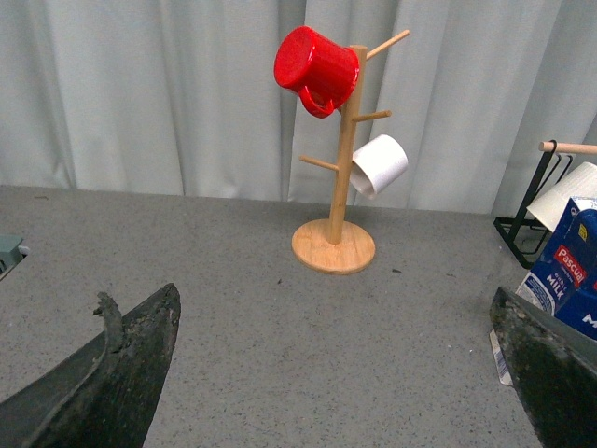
Laterally, the small white cup at (380, 161) lies away from the gripper tips by 10 cm right.
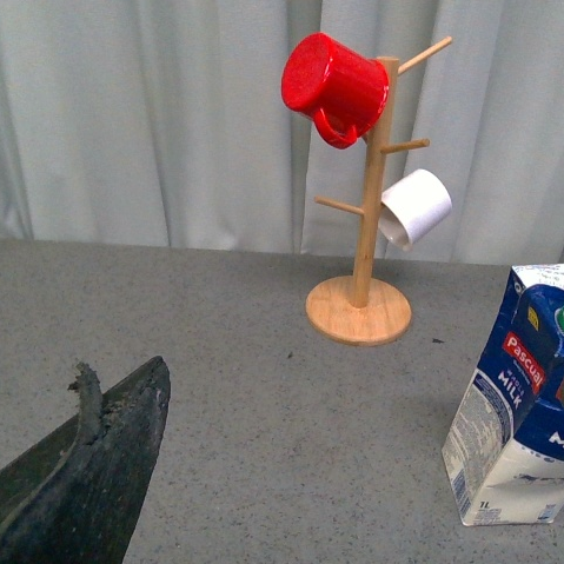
Laterally, the small white cup at (417, 204) lies away from the gripper tips by 10 cm right.
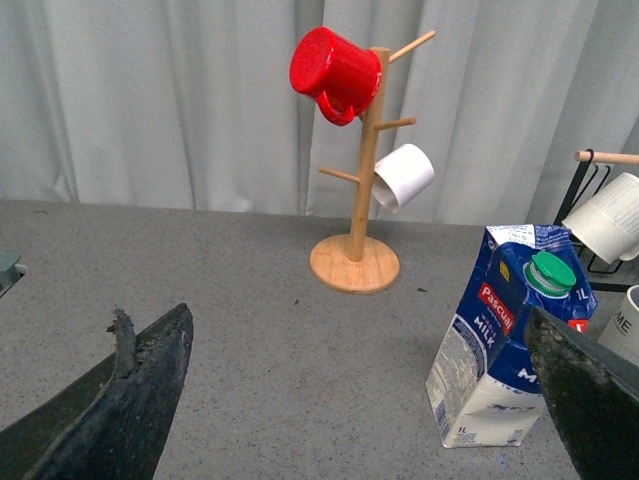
Laterally, the small white cup at (404, 172) lies away from the gripper tips by 10 cm right.
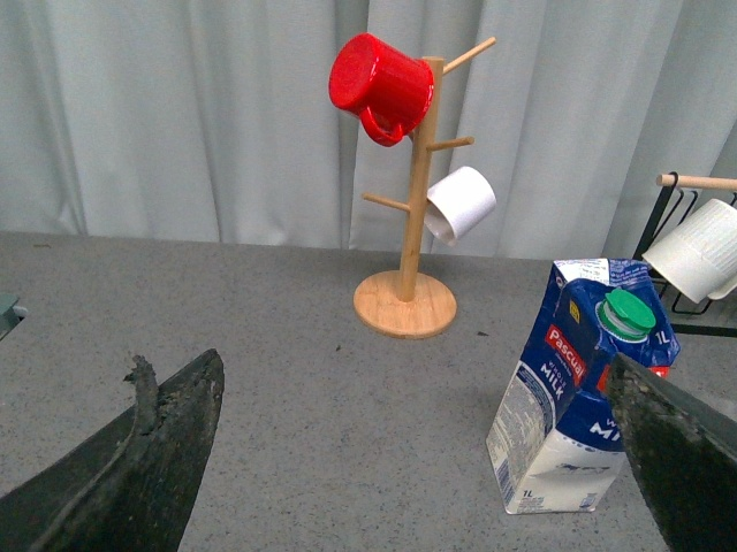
Laterally, the small white cup at (462, 198) lies away from the gripper tips by 9 cm right.
